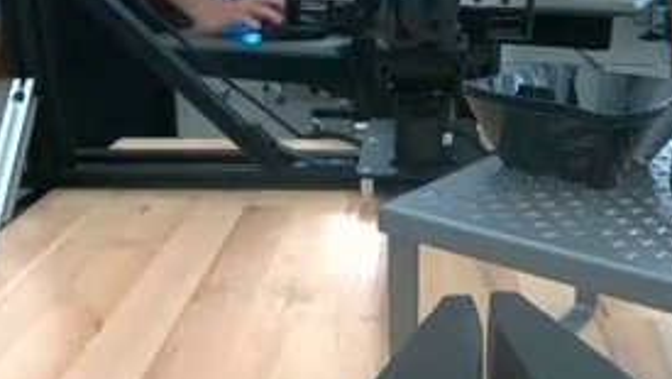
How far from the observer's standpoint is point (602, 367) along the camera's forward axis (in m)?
0.078

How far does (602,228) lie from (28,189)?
609 mm

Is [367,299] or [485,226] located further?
[367,299]

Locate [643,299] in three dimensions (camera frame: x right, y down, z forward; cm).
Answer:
(10.5, 3.8, 26.2)

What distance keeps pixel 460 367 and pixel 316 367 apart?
0.398 meters

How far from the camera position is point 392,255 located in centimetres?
32.9

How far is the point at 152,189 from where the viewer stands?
0.778 m

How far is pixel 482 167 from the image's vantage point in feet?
1.202

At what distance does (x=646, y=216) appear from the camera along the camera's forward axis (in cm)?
30.1

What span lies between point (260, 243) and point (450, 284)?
165 millimetres

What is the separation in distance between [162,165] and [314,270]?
0.885ft

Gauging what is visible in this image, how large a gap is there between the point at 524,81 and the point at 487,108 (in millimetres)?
33

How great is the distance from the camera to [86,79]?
0.857 meters

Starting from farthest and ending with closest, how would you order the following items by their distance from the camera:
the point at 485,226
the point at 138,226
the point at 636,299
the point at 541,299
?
the point at 138,226, the point at 541,299, the point at 485,226, the point at 636,299

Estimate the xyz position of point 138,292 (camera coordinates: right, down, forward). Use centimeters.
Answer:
(-13.5, 7.1, 56.5)

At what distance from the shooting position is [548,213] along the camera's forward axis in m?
0.311

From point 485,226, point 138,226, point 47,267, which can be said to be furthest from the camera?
point 138,226

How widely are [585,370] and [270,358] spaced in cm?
41.3

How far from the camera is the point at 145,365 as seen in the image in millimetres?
474

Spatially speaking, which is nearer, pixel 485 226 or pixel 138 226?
pixel 485 226

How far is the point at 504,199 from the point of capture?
32.7 centimetres

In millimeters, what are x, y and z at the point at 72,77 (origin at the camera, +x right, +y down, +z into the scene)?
(-265, -114, 833)

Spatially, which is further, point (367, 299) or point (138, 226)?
point (138, 226)
